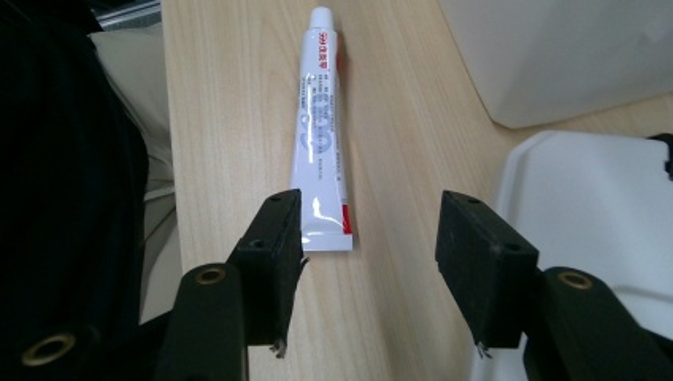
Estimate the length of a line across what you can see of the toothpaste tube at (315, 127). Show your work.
Actual size ≈ 12.0 cm
Opposite edges: (307, 28), (325, 250)
Size in pixels = √((325 − 307)² + (250 − 28)²) = 223 px
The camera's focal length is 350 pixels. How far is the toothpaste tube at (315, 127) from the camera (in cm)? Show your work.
Distance = focal length × actual size / size in pixels = 350 × 12.0 / 223 = 18.8 cm
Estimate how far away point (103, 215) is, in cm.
25.4
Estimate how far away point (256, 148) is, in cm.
19.4
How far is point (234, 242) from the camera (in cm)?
18.0
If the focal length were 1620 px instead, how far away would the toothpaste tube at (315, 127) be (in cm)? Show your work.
Distance = focal length × actual size / size in pixels = 1620 × 12.0 / 223 = 87.2 cm
